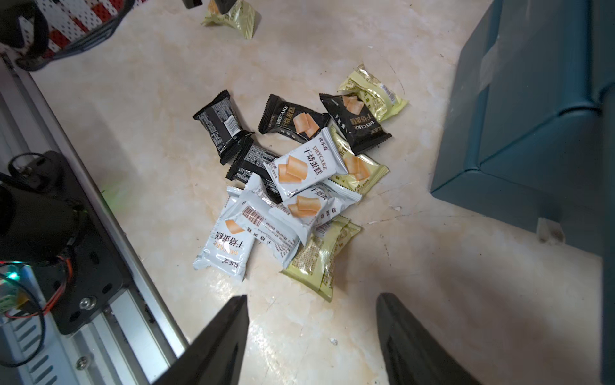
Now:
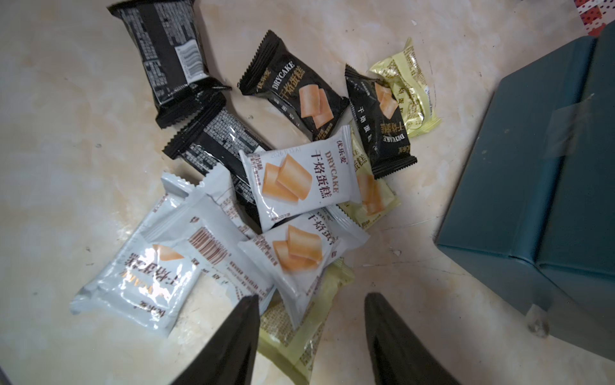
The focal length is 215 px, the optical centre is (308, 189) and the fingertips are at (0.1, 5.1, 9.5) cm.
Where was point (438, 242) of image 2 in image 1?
[432, 191]
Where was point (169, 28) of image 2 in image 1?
[219, 114]
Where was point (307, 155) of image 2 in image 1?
[301, 152]
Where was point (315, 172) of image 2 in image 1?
[309, 160]
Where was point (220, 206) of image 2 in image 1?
[256, 193]
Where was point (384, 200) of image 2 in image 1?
[370, 169]
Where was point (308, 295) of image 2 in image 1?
[309, 225]
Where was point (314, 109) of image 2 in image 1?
[305, 126]
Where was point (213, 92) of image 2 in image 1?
[245, 137]
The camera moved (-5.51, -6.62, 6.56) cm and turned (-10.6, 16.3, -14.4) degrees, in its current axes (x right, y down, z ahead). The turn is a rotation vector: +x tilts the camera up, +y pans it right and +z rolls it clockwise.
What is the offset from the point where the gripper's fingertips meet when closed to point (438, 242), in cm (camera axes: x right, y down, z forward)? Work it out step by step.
Match in image 1: (432, 191)
Lens distortion: small
With the camera's turn undone = (432, 191) rotated by (10.6, -16.3, 14.4) degrees = (362, 174)
Shift in x = 362 - 438 = -76 px
Pixels from centre = 362 - 308 = 54 px
Depth = (focal length * move right - pixels from centre * move ahead) / shift = (215 * (-5.51) - 54 * 6.56) / (-76) = (-1184.65 - 354.24) / (-76) = -1538.89 / (-76) = 20.2 cm
Right of the camera ~ 12.2 cm
Down from the camera ~ 4.5 cm
From the fingertips = (right, down, depth) - fingertips = (12.2, 4.5, 20.2) - (0.1, 5.1, 9.5) = (12.1, -0.6, 10.7) cm
If I closed now, would that point be between the fingertips? no
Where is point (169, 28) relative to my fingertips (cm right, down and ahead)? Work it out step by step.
Match in image 1: (219, 114)
Lens distortion: small, but non-square pixels can throw off triangulation
Estimated depth ~ 14.4 cm
Right of the camera ~ -9.4 cm
Down from the camera ~ -10.1 cm
From the fingertips = (right, down, depth) - fingertips = (-9.4, -10.1, 14.4) - (0.1, 5.1, 9.5) = (-9.5, -15.2, 4.9) cm
If I closed now, would that point be between the fingertips? no
